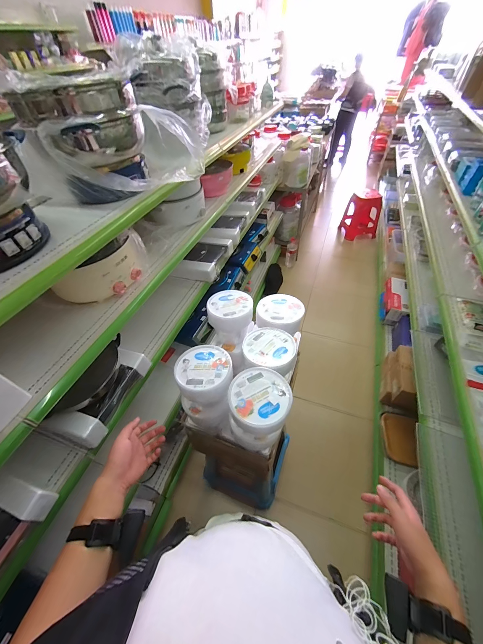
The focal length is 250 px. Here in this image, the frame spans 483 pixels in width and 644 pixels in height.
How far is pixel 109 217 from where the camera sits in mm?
706

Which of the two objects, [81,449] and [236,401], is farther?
[81,449]

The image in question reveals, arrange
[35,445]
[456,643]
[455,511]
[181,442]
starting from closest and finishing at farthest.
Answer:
[456,643] < [35,445] < [455,511] < [181,442]

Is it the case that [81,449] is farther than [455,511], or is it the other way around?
[455,511]

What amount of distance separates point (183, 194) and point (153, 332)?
1.972ft

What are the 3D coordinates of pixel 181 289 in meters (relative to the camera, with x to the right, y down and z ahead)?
(-0.306, -0.165, 1.282)

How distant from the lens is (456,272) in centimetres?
133.2

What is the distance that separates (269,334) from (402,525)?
1.557ft

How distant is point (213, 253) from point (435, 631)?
4.489 feet

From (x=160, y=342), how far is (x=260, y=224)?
1509 millimetres

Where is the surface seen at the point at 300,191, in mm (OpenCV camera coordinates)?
(565, -1253, 2420)

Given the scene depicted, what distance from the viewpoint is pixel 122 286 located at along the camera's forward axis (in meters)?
0.835

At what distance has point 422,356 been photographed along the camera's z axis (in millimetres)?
1324

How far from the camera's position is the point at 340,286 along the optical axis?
7.975 feet

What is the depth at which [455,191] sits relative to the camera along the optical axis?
1.382 meters

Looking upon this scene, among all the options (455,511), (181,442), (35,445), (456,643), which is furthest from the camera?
(181,442)

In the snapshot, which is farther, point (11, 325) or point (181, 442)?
point (181, 442)

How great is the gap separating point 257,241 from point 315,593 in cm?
194.3

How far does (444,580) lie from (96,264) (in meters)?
0.992

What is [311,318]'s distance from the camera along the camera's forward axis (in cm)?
222.4

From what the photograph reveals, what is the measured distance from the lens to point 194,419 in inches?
28.55

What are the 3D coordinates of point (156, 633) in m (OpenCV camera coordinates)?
(-0.070, 0.258, 0.209)

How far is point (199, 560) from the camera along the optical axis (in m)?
0.305
